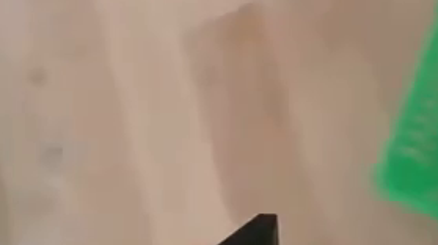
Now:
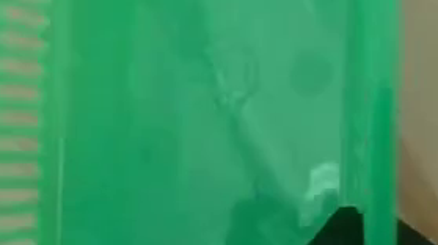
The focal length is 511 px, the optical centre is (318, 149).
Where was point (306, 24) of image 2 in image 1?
out of view
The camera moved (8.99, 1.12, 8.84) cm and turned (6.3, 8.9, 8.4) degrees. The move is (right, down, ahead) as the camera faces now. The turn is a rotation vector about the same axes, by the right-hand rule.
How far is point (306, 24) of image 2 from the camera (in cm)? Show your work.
In image 1: out of view, so can't triangulate
Estimated depth ≈ 15.2 cm
